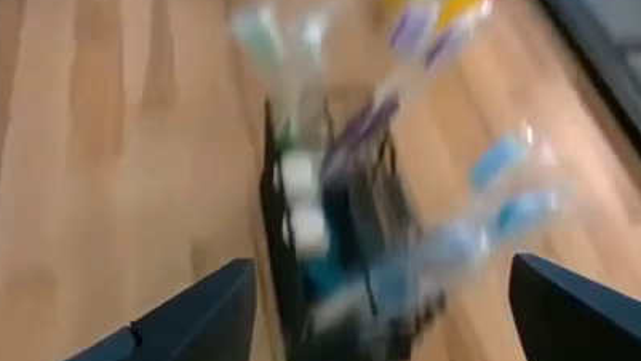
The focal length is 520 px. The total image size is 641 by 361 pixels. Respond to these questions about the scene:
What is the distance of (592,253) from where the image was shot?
1.339ft

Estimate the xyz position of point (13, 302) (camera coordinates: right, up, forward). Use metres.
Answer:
(-0.196, -0.078, 0.337)

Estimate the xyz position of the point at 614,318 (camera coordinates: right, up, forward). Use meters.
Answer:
(0.043, -0.020, 0.074)

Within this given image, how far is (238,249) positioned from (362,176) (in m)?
0.122

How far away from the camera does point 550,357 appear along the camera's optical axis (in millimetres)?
88

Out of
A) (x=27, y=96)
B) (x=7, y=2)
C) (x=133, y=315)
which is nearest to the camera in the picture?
(x=133, y=315)

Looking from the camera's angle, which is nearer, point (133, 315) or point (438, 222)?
point (133, 315)

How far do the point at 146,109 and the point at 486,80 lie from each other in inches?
12.38

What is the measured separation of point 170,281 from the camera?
14.04 inches

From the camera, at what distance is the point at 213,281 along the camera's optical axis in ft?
0.298

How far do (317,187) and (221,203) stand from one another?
12.7cm

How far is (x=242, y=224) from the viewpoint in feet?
1.268

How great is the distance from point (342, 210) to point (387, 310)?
0.060 metres

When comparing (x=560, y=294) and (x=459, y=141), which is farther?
(x=459, y=141)

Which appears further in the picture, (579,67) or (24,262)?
(579,67)

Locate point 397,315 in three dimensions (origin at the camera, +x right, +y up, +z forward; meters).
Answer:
(0.042, -0.073, 0.280)

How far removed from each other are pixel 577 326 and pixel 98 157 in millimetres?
390

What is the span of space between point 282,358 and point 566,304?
281mm

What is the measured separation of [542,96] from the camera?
49.9 cm

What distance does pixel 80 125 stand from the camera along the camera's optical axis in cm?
42.0

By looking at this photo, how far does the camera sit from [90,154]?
40.6 centimetres

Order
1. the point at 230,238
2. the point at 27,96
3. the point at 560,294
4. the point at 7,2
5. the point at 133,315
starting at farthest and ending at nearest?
the point at 7,2 > the point at 27,96 > the point at 230,238 > the point at 133,315 > the point at 560,294

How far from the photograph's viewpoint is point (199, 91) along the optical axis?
45.4 cm
